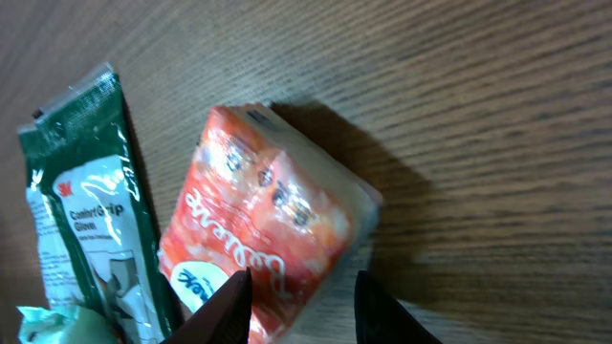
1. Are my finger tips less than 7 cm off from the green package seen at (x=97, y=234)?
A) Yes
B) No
B
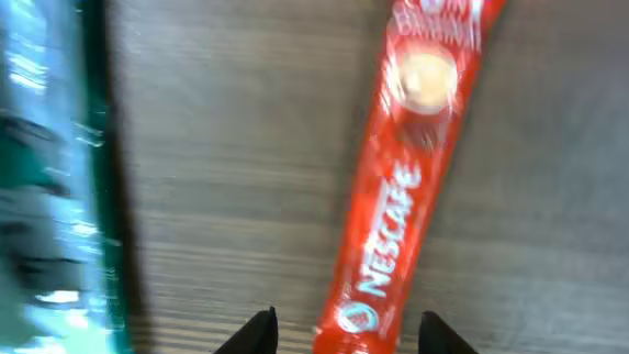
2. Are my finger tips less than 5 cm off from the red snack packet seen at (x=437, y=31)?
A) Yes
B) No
B
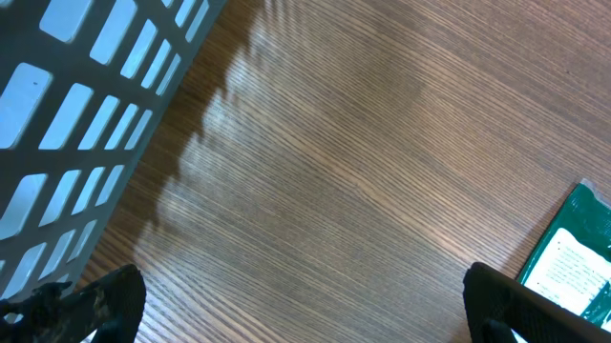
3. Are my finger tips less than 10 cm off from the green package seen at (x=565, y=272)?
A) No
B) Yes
A
